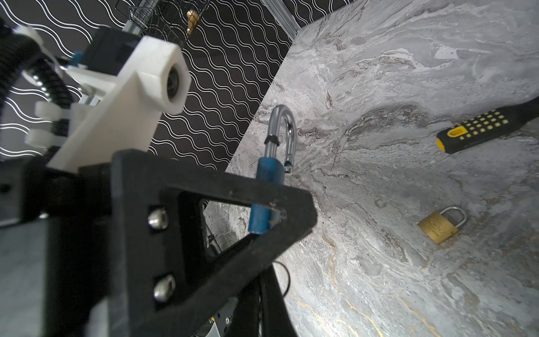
**If a point cloud filter discards everything beyond a cutoff distance, which of the blue padlock near (x=272, y=170) or the small brass padlock near (x=435, y=225) could survive while the other is cut?**
the blue padlock

**Moving straight from the camera at a steady speed, which of the blue padlock near (x=272, y=170) or the small brass padlock near (x=435, y=225) would be reached sooner?**
the blue padlock

**If paint floods the photo upward from the bottom, does the blue padlock near (x=272, y=170) stay clear of it longer than the small brass padlock near (x=435, y=225)?**
yes

**After a horizontal flip of this frame, like a selfie preview, where would the small brass padlock near (x=435, y=225) appear: right or left?**
left

**Someone faces the lens and wants the blue padlock near (x=272, y=170). Starting from the small brass padlock near (x=435, y=225), which way should they reach, their right or left?**
right

